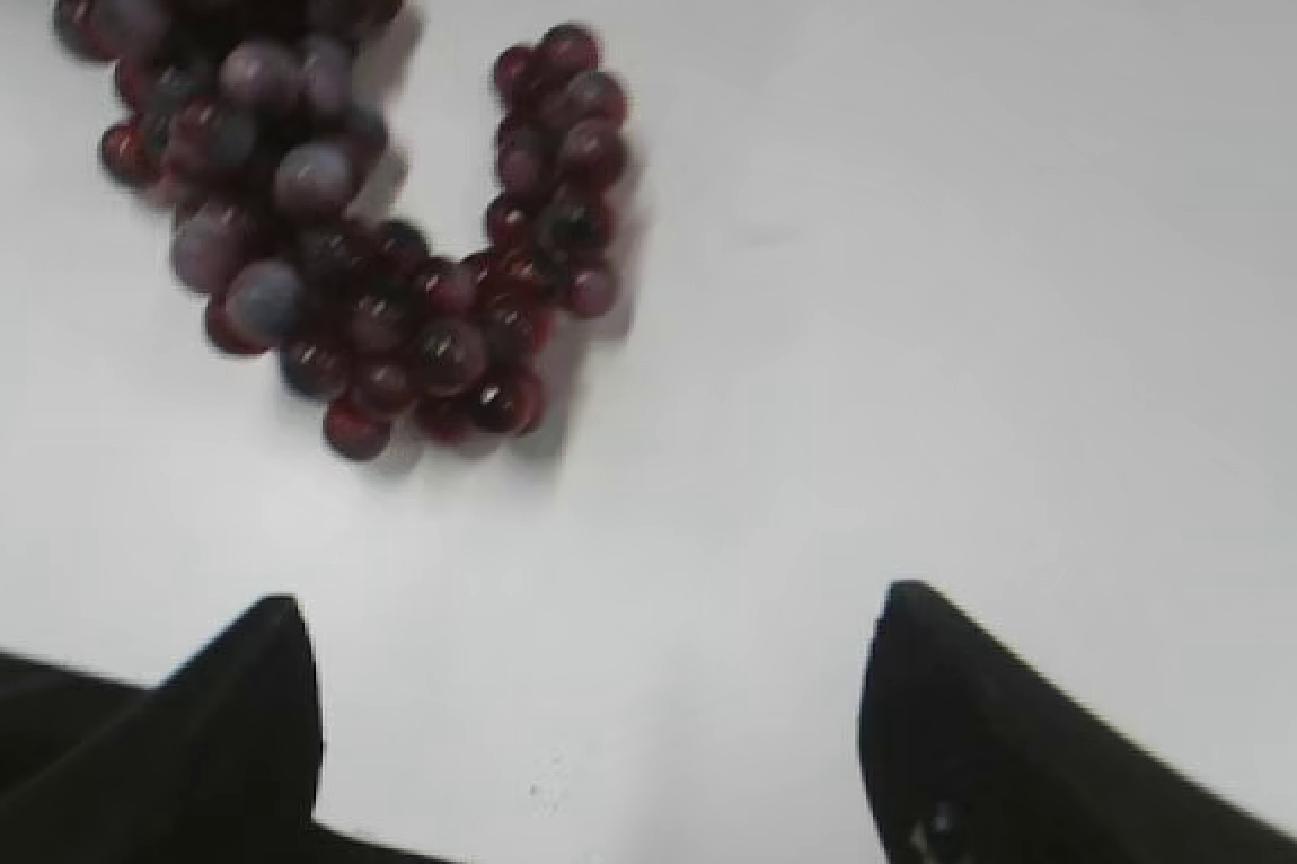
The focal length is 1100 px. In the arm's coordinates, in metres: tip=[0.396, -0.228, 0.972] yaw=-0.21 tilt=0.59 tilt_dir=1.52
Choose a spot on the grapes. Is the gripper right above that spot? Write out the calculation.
Grapes: at (346, 247)
Going straight down, the gripper lands at: (655, 646)
Offset right in the image ≈ -0.069 m
Offset up in the image ≈ 0.094 m
Image right, in the arm's axes = (cos(yaw), sin(yaw)) = (cos(-0.21), sin(-0.21)) = (0.978, -0.208)
Image up, in the arm's axes = (-sin(yaw), cos(yaw)) = (0.208, 0.978)
Move = offset right × image right + offset up × image up = -0.069 × (0.978, -0.208) + 0.094 × (0.208, 0.978) = (-0.048, 0.106) m
New position = tip + move = (0.396, -0.228) + (-0.048, 0.106) = (0.348, -0.122) m
Distance to move = √((-0.048)² + 0.106²) = 0.116 m
Lined up (within 0.02 m)? 0.116 ≥ 0.02, so no
